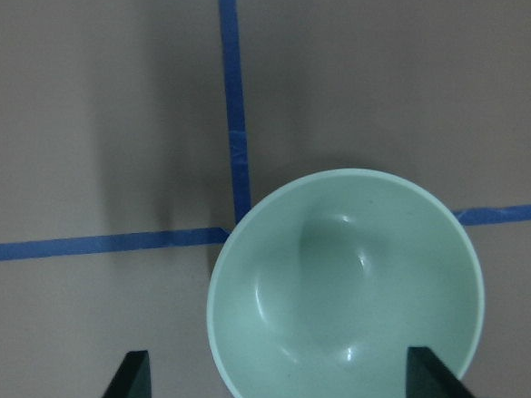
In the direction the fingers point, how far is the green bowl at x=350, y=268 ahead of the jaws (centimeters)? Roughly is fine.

9 cm

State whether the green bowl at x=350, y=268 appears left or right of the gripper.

Right

